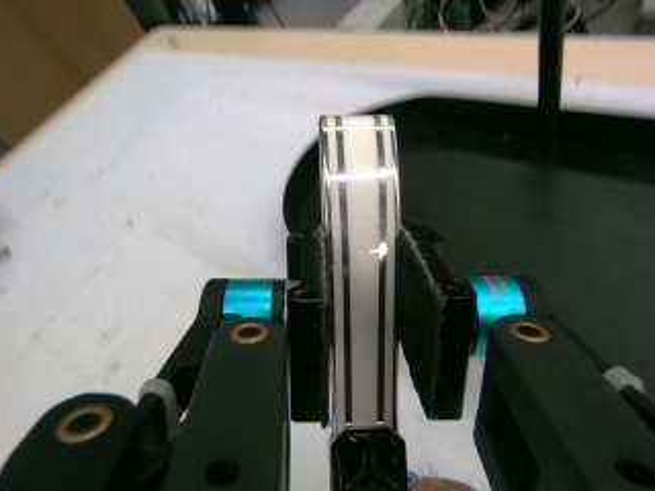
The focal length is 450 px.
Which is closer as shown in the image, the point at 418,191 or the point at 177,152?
the point at 418,191

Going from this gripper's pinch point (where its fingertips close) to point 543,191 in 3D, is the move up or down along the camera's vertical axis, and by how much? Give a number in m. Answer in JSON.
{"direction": "up", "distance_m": 0.042}

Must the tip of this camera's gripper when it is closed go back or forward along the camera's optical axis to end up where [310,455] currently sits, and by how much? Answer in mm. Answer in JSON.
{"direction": "forward", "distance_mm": 115}

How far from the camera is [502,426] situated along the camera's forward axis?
2.69 inches

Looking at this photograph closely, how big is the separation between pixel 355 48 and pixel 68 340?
1.300 feet

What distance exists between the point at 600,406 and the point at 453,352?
0.086 ft

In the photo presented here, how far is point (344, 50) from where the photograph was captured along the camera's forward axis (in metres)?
0.49

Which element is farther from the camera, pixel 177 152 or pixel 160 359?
pixel 177 152

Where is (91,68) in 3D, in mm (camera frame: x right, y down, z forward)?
(-896, -671, 1644)

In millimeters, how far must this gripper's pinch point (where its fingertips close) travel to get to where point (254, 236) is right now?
230

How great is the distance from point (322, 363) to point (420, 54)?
0.42 m

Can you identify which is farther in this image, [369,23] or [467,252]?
[369,23]

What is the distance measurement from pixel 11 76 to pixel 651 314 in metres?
1.89

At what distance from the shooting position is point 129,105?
54.3 cm

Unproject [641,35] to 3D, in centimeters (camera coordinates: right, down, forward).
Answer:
(83.9, -56.1, 120.6)

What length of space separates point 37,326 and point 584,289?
38.6 cm

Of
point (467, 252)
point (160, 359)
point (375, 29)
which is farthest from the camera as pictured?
point (375, 29)

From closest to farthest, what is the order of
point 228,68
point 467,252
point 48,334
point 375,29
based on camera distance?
point 467,252 < point 48,334 < point 228,68 < point 375,29

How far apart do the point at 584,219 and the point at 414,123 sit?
0.14 m

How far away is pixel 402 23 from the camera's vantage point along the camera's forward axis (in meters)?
1.49

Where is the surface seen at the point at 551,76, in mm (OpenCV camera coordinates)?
(119, -90, 239)

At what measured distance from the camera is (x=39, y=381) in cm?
31.0

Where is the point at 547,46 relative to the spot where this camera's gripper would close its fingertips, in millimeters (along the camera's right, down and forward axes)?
(105, -108, 112)

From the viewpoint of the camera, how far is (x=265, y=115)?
0.43 metres

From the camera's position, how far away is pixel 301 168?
326 millimetres

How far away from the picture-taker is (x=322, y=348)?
80 millimetres

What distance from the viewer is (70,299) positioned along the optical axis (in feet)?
1.16
